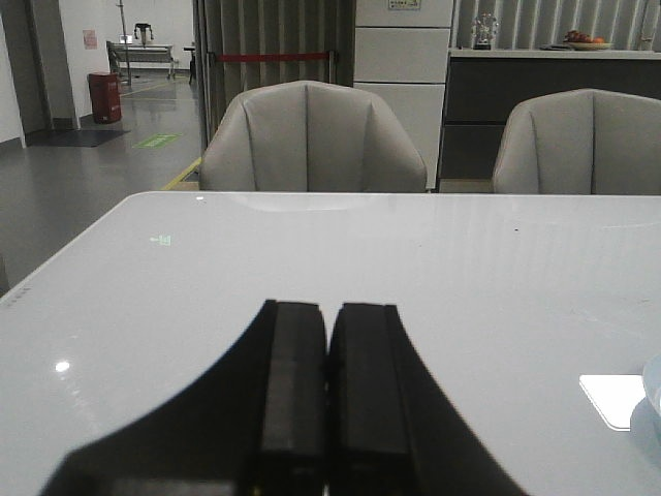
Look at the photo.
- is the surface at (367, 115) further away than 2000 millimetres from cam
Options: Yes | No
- No
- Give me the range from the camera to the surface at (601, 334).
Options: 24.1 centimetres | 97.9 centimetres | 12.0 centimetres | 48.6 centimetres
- 48.6 centimetres
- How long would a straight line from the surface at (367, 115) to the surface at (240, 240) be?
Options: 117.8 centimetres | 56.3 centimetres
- 56.3 centimetres
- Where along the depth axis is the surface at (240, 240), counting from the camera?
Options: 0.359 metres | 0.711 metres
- 0.711 metres
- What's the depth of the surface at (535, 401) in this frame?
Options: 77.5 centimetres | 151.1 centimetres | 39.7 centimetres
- 39.7 centimetres
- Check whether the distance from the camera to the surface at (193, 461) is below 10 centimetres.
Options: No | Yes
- Yes
